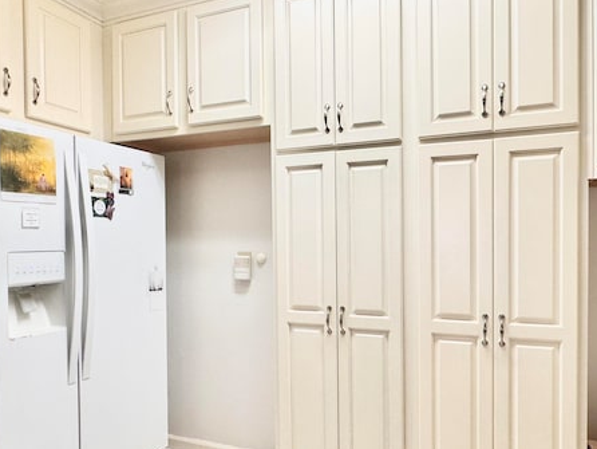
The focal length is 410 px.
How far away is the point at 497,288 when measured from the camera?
161 centimetres

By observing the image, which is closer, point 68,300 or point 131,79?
point 68,300

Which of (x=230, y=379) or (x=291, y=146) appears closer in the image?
(x=291, y=146)

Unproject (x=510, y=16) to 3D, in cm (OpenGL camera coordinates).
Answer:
(84, 81, -162)

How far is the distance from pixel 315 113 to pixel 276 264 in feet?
2.41

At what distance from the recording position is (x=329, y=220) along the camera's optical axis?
6.30ft

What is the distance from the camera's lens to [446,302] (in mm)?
1694

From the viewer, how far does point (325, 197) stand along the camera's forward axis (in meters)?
1.93

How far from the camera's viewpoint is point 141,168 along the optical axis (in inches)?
93.8

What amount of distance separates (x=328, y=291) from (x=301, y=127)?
2.54ft

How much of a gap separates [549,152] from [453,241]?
1.65ft

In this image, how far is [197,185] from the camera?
2709 mm

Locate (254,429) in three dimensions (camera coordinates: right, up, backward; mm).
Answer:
(-258, -1240, -2461)

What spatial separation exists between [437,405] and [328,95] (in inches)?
57.3

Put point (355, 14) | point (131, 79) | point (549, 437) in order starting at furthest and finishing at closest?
point (131, 79)
point (355, 14)
point (549, 437)

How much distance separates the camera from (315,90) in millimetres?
1964

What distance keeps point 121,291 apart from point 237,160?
990mm

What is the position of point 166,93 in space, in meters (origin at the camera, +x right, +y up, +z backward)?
(-0.69, 0.69, -2.34)

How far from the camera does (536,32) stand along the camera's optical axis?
158 centimetres

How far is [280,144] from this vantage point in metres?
2.03

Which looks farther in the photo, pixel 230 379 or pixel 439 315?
pixel 230 379

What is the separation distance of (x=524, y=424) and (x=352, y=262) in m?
0.97

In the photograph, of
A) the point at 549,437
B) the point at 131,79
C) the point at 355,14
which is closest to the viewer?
the point at 549,437
